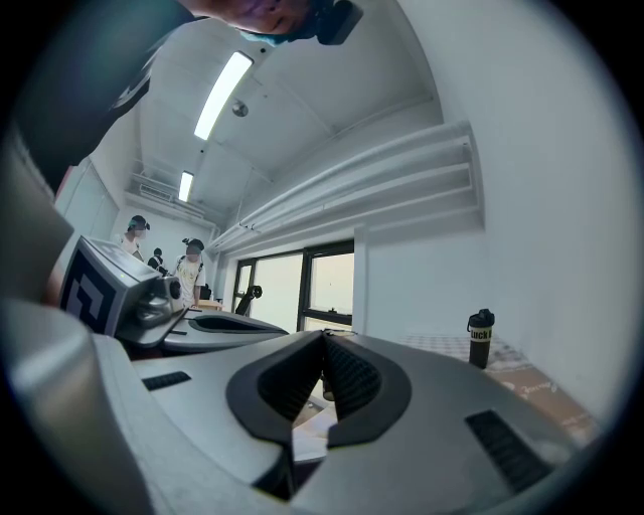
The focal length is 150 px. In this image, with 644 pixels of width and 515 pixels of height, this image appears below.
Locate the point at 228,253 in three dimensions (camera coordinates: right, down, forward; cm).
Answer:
(-248.4, -0.1, 363.3)

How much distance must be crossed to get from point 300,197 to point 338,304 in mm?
1224

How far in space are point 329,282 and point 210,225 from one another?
3.982m

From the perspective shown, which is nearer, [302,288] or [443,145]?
[443,145]

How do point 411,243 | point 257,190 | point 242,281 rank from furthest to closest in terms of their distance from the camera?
point 242,281
point 257,190
point 411,243

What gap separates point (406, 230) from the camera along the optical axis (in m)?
1.115

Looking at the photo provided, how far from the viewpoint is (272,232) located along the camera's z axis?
2.403 m

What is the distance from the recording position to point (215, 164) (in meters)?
2.272

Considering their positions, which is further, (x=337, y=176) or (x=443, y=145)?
(x=337, y=176)

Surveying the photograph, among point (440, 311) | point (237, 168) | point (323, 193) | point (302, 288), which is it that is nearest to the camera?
point (440, 311)

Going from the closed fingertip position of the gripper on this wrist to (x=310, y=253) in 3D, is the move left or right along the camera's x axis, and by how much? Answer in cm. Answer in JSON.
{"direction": "left", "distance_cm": 17.1}

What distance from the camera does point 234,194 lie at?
318.4 cm

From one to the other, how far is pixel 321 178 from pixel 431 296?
1.163m

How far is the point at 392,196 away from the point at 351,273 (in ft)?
2.916

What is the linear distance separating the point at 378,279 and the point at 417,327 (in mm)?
461

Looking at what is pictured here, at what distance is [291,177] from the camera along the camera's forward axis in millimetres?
2185

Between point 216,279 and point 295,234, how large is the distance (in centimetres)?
332.2

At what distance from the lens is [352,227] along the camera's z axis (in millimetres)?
1437

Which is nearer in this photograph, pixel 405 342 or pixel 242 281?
pixel 405 342

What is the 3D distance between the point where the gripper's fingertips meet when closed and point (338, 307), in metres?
1.671

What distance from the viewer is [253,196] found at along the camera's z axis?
3.065 meters

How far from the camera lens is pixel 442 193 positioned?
3.186 ft

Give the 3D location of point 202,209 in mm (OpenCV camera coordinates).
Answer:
(-3342, -1228, 3489)

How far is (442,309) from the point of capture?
0.831m

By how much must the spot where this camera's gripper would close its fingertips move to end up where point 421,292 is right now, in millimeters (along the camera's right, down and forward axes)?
(694, 217, 845)

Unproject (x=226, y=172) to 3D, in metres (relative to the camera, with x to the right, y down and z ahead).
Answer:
(-1.899, -1.606, 2.497)

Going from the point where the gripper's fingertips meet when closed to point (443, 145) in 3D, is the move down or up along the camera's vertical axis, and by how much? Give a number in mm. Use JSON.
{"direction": "up", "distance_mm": 698}
